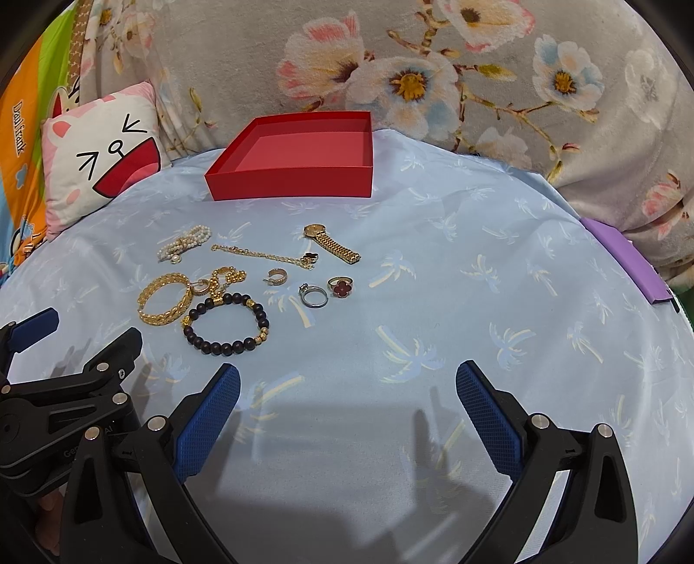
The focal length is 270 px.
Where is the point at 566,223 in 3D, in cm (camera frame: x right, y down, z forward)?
(38.1, -11.9, 34.3)

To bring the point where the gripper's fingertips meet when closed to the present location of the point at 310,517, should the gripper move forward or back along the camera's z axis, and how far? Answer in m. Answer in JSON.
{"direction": "back", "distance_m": 0.033}

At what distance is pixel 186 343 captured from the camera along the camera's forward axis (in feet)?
0.55

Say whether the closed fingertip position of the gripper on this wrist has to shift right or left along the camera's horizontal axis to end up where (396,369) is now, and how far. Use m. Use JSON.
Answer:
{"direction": "right", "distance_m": 0.029}

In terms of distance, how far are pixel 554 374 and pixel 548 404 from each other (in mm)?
29

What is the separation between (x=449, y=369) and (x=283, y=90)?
0.57 m

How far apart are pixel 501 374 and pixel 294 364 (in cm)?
14.0

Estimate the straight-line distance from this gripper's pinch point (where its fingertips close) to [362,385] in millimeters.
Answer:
31

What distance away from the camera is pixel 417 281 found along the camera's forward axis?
22.6 centimetres

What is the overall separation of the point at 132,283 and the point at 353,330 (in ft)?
0.76

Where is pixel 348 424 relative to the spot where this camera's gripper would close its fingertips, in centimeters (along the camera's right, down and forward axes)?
(-0.1, 3.6, 0.5)

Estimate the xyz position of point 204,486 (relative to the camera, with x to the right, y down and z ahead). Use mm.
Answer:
(-77, 104, 100)

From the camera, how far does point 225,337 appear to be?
0.574ft

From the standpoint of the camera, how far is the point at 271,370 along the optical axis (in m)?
0.16

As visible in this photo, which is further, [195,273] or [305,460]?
[195,273]

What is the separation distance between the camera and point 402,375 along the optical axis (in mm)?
158

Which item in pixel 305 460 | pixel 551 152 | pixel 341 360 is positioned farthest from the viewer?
pixel 551 152

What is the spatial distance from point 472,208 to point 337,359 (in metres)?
0.28

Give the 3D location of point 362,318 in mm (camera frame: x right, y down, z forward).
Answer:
(10, 19, 194)

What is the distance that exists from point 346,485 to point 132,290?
25.6 centimetres

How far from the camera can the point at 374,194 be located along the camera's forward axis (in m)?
0.36

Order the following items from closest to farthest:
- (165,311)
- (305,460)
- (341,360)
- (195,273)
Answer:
(305,460) → (341,360) → (165,311) → (195,273)

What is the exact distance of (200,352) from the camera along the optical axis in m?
0.16

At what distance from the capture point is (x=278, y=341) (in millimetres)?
175

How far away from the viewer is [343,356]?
0.17 m

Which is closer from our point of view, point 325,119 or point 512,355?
point 512,355

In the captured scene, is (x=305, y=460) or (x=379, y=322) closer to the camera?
(x=305, y=460)
